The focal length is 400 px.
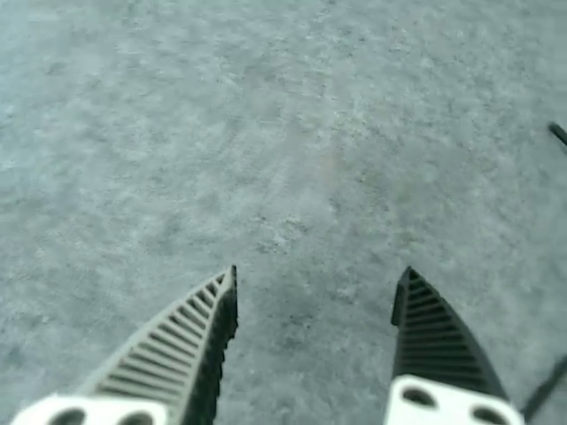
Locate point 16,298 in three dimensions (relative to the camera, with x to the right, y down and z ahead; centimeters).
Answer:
(-11.3, 3.6, 17.0)

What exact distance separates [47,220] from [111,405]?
0.137 meters

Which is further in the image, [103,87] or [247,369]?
[103,87]

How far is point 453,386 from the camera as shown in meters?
0.078

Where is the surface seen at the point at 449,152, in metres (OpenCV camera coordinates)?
(0.089, -0.033, 0.213)

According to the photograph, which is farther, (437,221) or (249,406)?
(437,221)

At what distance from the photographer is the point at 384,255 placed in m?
0.192

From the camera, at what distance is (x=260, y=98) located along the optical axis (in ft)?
0.695

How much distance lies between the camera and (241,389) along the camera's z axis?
0.167 meters

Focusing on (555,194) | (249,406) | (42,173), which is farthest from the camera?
(555,194)

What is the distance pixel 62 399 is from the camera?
0.241 ft

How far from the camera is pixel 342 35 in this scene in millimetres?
229

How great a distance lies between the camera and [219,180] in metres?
0.196

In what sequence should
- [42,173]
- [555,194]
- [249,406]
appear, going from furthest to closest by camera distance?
[555,194] → [42,173] → [249,406]

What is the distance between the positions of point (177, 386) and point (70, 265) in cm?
12.1

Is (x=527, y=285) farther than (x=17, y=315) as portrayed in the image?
Yes

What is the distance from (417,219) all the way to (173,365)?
5.84 inches

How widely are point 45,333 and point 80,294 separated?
2.0 centimetres

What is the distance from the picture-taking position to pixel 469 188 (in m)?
0.208

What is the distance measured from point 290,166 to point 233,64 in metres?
0.066

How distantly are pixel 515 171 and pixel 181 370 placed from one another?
202mm

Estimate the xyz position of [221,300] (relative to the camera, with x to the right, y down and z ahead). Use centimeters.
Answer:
(-1.6, 2.4, 10.9)

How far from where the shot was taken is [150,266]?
180 millimetres
